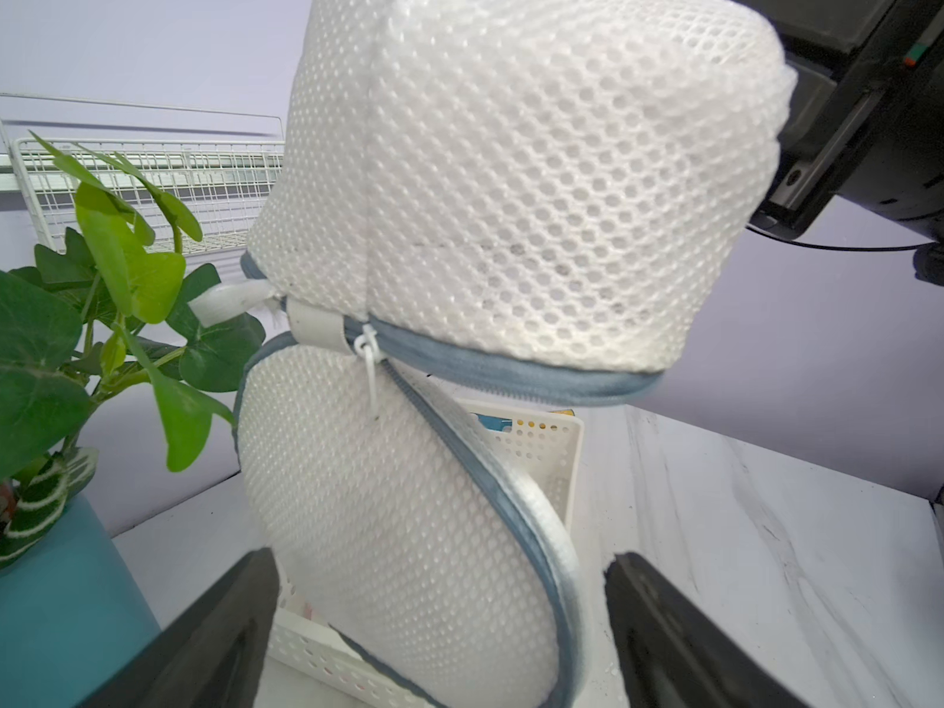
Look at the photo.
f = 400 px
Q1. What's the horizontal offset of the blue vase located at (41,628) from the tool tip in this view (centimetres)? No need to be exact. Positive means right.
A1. -20

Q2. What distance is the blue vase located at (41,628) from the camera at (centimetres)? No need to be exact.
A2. 20

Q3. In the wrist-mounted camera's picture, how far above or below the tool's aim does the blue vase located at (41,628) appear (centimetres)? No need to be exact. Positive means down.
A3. 11

